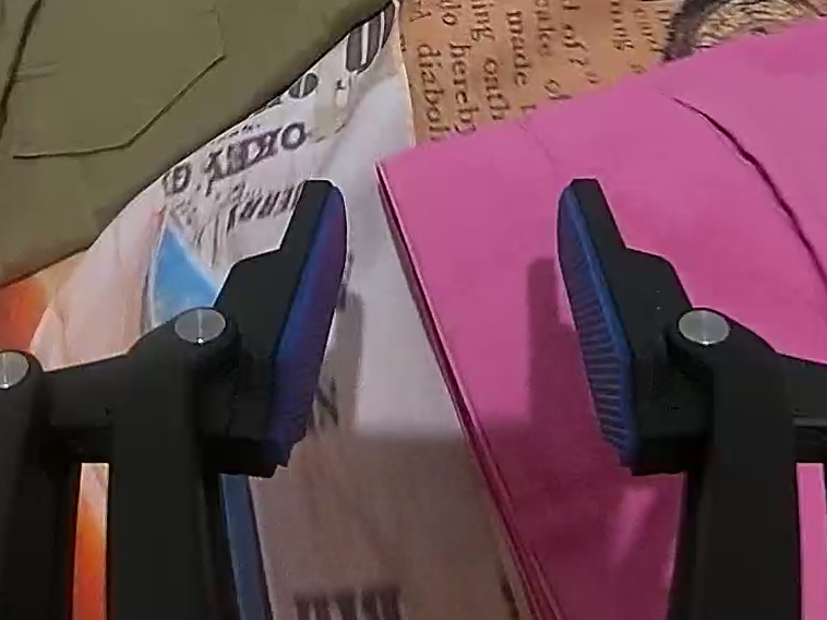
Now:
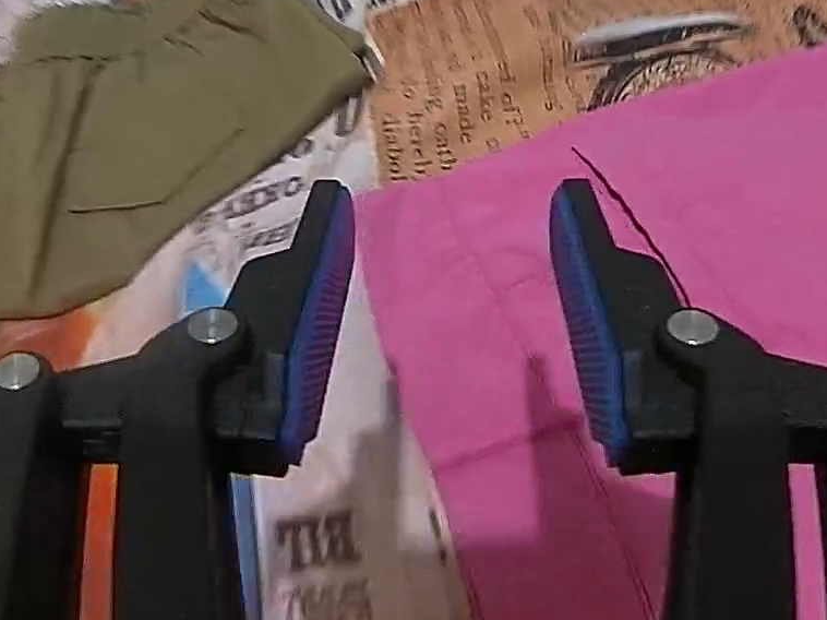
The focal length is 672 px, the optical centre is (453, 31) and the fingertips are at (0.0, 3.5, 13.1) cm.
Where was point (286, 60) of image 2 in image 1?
out of view
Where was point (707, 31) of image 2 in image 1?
out of view
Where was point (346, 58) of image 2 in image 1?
out of view
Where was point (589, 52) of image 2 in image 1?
out of view
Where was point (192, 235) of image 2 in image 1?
[166, 194]
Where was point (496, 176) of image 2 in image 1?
[563, 128]
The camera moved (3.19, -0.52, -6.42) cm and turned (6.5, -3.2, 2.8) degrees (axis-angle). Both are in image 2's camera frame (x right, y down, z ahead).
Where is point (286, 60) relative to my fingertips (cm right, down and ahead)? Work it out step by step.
Match in image 1: out of view, so can't triangulate
Depth by eye ≈ 36.7 cm
Right of the camera ≈ -9.3 cm
Down from the camera ≈ 1.6 cm
Offset = (right, down, depth) - fingertips = (-9.3, 1.6, 36.7) - (0.0, 3.5, 13.1) = (-9.3, -1.9, 23.6) cm
Would the fingertips close on that exact spot? no
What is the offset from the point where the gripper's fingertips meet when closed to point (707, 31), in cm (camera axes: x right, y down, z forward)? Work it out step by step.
Match in image 1: out of view, so can't triangulate
Depth by eye ≈ 34.5 cm
Right of the camera ≈ 13.8 cm
Down from the camera ≈ 0.0 cm
Offset = (right, down, depth) - fingertips = (13.8, 0.0, 34.5) - (0.0, 3.5, 13.1) = (13.8, -3.5, 21.4) cm
Would the fingertips close on that exact spot? no
